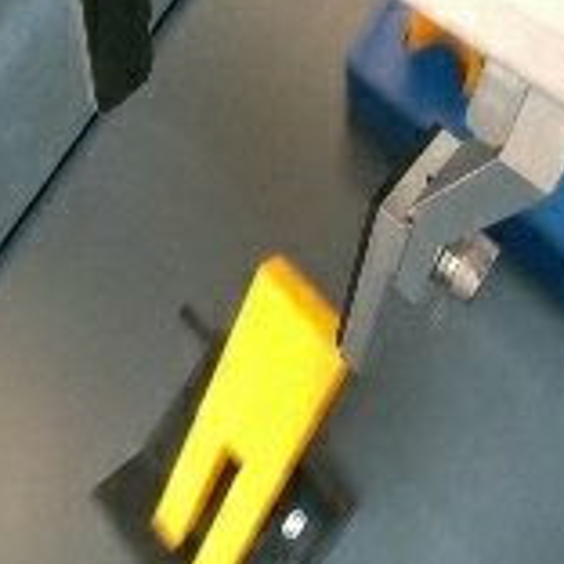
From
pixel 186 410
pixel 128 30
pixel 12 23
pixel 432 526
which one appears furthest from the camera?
pixel 12 23

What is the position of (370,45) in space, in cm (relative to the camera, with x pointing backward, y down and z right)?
(-35.4, -10.7, 5.2)

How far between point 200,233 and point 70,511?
6.72 inches

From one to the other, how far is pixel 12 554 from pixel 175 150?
24.6 cm

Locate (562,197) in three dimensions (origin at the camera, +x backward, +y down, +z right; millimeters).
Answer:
(-319, -33, 146)

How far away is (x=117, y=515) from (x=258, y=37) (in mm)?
273

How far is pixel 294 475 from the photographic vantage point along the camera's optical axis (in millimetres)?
348

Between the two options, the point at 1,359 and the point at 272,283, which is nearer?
the point at 272,283

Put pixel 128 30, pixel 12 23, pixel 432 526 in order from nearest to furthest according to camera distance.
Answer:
pixel 128 30
pixel 432 526
pixel 12 23

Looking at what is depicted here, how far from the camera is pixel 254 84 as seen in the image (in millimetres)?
416

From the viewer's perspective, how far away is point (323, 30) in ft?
1.37

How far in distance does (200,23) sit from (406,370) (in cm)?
24.7

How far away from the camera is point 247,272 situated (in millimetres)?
387

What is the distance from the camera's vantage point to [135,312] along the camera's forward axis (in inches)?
15.41

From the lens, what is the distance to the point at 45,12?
0.40m

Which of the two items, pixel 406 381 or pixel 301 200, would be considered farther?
pixel 301 200

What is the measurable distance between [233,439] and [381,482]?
0.10 meters

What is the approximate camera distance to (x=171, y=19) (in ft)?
1.44

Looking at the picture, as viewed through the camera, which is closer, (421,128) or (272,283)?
(272,283)

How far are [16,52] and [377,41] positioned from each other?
0.25m

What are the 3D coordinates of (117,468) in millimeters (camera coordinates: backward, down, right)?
(-369, 95, -111)

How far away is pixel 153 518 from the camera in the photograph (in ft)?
1.11

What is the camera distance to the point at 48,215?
0.42 meters
